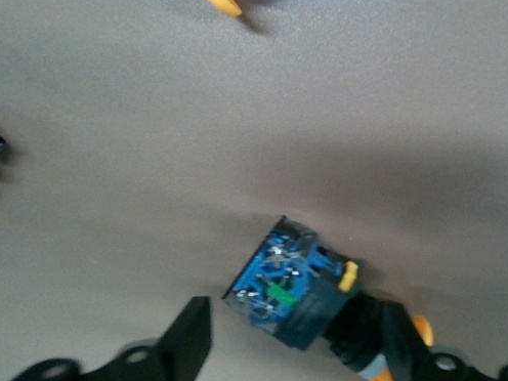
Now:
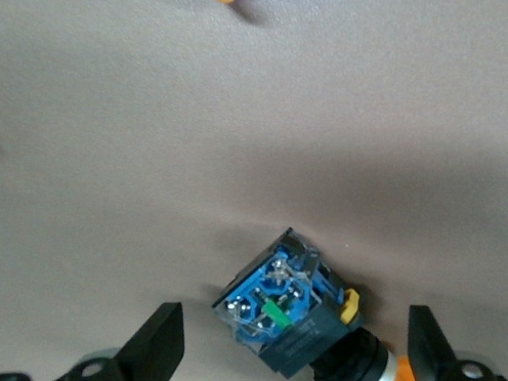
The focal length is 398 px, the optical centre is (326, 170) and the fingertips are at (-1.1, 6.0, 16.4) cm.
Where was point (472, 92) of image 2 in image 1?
[466, 93]
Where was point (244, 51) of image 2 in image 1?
[251, 59]
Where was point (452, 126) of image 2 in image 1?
[447, 125]
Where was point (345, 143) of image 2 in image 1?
[347, 143]
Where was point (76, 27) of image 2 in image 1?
[96, 39]
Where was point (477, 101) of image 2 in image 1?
[471, 102]
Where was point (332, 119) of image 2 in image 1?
[334, 120]
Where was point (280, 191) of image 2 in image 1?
[287, 186]
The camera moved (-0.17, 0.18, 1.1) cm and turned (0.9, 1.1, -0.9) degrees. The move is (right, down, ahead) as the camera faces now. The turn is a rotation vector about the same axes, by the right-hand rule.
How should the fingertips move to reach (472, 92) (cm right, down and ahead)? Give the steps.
In image 1: (466, 93)
Lens distortion: small
Corrected for the turn = (466, 93) rotated by (-0.9, -1.1, 0.9) degrees = (458, 102)
Disparity in x = 458 - 472 = -14 px
Pixels from centre = 458 - 326 = 132 px
Depth = (focal length * move right - pixels from centre * move ahead) / disparity = (398 * (-0.17) - 132 * 1.1) / (-14) = (-67.66 - 145.2) / (-14) = -212.86 / (-14) = 15.2 cm
Right of the camera = (x - centre x) * depth / focal length = (472 - 326) * 15.2 / 398 = 5.6 cm
Down from the camera = (y - centre y) * depth / focal length = (92 - 170) * 15.2 / 398 = -3.0 cm
From the fingertips = (right, down, depth) - fingertips = (5.6, -3.0, 15.2) - (-1.1, 6.0, 16.4) = (6.7, -9.0, -1.2) cm
Would closing now pinch that exact spot? no
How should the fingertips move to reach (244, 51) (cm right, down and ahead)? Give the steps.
In image 1: (251, 59)
Lens distortion: small
Corrected for the turn = (251, 59) rotated by (-0.9, -1.1, 0.9) degrees = (245, 64)
Disparity in y = 64 - 51 = 13 px
Pixels from centre = 64 - 170 = -106 px
Depth = (focal length * move down - pixels from centre * move ahead) / disparity = (398 * 0.18 - (-106) * 1.1) / 13 = (71.64 - (-116.6)) / 13 = 188.24 / 13 = 14.5 cm
Right of the camera = (x - centre x) * depth / focal length = (244 - 326) * 14.5 / 398 = -3.0 cm
Down from the camera = (y - centre y) * depth / focal length = (51 - 170) * 14.5 / 398 = -4.3 cm
From the fingertips = (right, down, depth) - fingertips = (-3.0, -4.3, 14.5) - (-1.1, 6.0, 16.4) = (-1.9, -10.3, -1.9) cm
Would closing now pinch that exact spot? no
